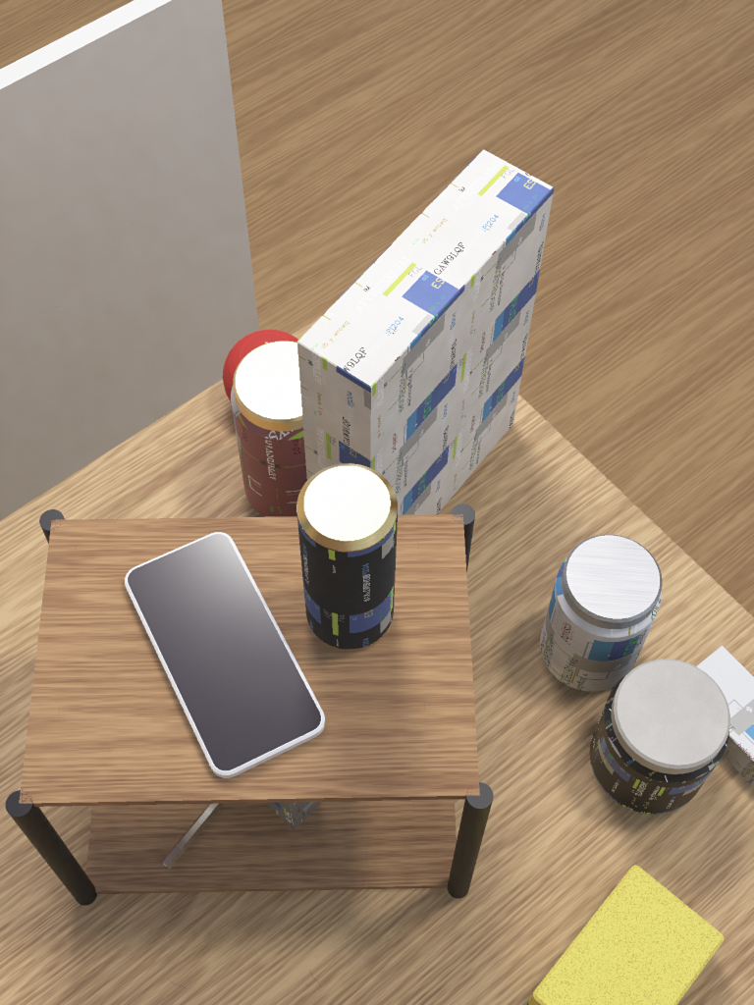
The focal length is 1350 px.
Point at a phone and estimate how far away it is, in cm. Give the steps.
Position in the image: (224, 655)
Endpoints: (169, 679), (277, 626)
Span in the image = sqrt((277 - 169)^2 + (679 - 626)^2) = 120 px
Physical span: about 7.1 cm
Depth = focal length * physical span / span in the image = 1350 * 7.1 / 120 = 79.9 cm
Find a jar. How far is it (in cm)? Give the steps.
Position in the image: (660, 736)
Endpoints: (607, 701), (711, 771)
Span in the image = sqrt((711 - 607)^2 + (771 - 701)^2) = 125 px
Physical span: about 8.3 cm
Depth = focal length * physical span / span in the image = 1350 * 8.3 / 125 = 89.6 cm
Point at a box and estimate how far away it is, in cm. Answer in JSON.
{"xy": [430, 341], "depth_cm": 85.1}
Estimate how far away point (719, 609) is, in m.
1.05
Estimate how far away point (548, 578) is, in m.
1.06
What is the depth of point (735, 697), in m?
0.98
